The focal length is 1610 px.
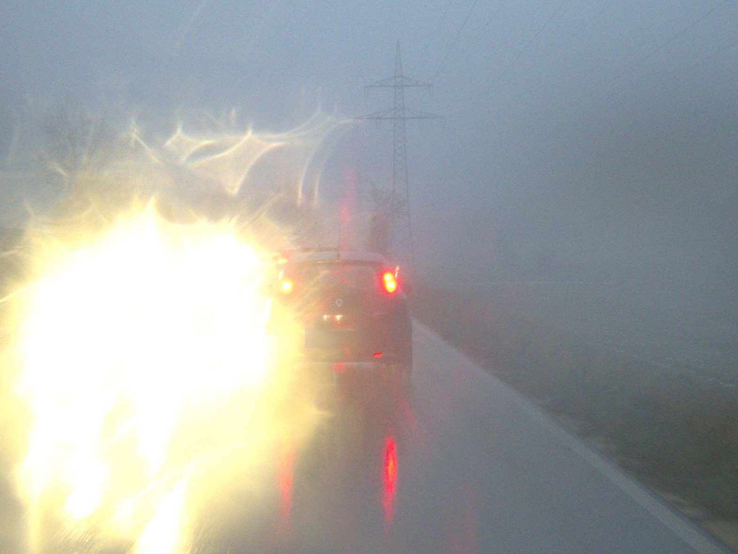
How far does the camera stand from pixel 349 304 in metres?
17.1

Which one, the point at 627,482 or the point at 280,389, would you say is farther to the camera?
the point at 280,389

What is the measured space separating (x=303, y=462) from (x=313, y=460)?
13cm

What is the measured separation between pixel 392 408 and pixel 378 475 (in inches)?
28.8

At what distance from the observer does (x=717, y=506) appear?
31.5ft

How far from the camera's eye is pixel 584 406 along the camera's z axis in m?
14.5

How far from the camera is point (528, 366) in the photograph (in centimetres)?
1845

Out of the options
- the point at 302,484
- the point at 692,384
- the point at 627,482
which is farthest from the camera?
the point at 302,484

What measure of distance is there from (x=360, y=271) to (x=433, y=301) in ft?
2.77

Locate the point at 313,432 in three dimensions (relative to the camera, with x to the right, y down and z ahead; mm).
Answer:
(-590, 1640, 17103)

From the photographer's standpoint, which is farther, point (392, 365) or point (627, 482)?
point (392, 365)

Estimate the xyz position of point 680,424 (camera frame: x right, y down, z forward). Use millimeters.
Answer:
(2580, 1215, 13367)

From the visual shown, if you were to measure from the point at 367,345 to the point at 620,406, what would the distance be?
3.36 metres

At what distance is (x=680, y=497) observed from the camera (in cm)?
1006

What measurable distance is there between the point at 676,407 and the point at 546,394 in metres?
2.89

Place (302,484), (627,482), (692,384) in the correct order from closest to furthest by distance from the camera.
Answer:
(627,482), (692,384), (302,484)

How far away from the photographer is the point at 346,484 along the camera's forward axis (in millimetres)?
17050

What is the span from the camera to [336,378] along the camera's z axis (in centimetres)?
1706

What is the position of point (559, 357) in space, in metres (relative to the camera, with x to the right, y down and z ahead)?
(2.40, 1.00, 20.30)

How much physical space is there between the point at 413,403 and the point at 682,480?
6784 millimetres

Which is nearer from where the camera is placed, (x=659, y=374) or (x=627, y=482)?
(x=627, y=482)

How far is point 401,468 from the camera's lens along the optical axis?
17.1m

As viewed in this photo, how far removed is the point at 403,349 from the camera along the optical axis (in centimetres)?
1713
